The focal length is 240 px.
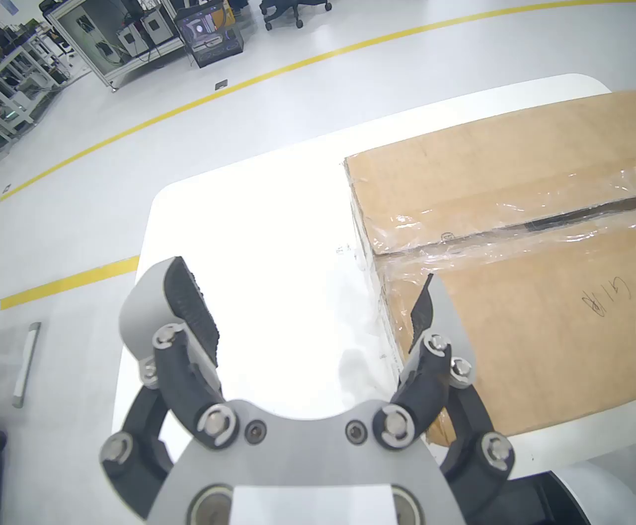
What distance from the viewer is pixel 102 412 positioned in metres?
0.980

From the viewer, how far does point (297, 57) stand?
1803 mm

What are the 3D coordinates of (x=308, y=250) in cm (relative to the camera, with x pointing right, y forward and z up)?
(-0.1, 39.7, 2.4)

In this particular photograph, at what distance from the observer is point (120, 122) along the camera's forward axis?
205.8 cm

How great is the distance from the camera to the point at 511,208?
0.570ft

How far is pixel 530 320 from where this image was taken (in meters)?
0.146

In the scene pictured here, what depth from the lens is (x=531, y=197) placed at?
0.566 feet

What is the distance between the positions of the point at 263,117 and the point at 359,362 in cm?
174.1

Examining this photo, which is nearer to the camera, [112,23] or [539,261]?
[539,261]

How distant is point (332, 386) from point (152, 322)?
0.897 feet

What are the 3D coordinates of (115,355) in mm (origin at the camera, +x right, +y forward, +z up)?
(-929, 1085, -433)

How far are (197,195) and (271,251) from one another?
245 millimetres

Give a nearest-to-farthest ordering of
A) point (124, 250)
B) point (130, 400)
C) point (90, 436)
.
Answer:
point (130, 400), point (90, 436), point (124, 250)

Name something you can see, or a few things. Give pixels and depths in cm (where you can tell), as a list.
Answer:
- brown rectangular cardboard box [497,248]: 16.6 cm
- slim grey bar [27,363]

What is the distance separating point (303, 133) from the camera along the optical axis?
1.421 m

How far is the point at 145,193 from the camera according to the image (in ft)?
5.040

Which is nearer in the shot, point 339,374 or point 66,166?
point 339,374

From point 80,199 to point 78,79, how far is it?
2.989 m
